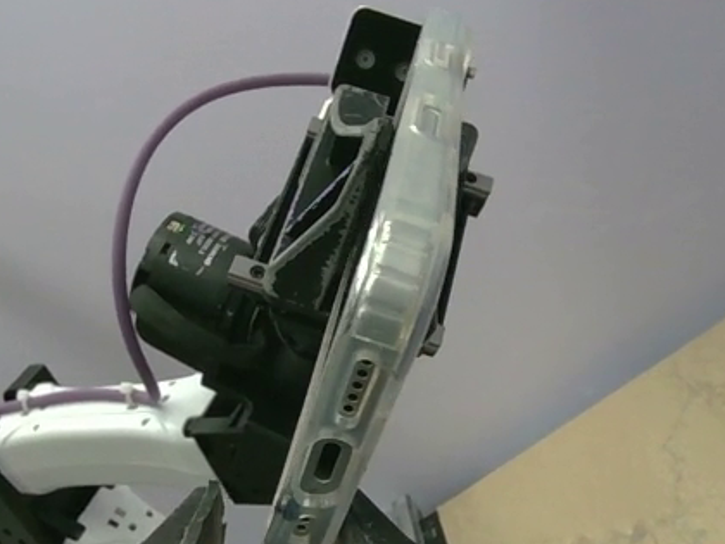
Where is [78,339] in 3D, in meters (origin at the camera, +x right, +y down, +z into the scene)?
(-0.302, 0.071, 0.766)

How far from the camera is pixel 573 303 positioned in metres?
0.80

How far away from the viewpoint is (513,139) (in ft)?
2.44

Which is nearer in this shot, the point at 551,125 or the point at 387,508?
the point at 551,125

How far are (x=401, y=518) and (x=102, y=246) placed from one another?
448 millimetres

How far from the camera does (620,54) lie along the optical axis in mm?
727

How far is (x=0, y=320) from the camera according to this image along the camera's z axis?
75.2 cm

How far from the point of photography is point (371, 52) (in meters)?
0.34

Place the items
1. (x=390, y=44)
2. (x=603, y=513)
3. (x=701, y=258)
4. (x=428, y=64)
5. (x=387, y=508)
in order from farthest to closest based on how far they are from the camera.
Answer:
(x=387, y=508)
(x=701, y=258)
(x=603, y=513)
(x=390, y=44)
(x=428, y=64)

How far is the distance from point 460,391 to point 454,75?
0.70 meters

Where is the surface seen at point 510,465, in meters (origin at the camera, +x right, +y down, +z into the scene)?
(0.157, 0.209, 0.817)

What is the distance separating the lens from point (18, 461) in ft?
1.54

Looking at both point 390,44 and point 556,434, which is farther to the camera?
point 556,434

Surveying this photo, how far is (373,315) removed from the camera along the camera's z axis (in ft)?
0.31

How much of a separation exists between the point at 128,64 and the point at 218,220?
16.7 cm

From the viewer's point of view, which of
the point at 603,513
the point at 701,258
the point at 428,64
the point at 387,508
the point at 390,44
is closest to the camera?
the point at 428,64

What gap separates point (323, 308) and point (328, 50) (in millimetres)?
493

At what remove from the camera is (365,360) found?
0.10m

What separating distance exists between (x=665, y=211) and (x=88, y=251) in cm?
57.8

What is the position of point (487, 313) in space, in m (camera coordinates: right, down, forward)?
(0.128, 0.044, 0.802)

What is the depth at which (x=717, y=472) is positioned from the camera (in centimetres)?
64.5

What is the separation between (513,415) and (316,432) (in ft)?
2.52

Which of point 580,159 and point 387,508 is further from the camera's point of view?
point 387,508
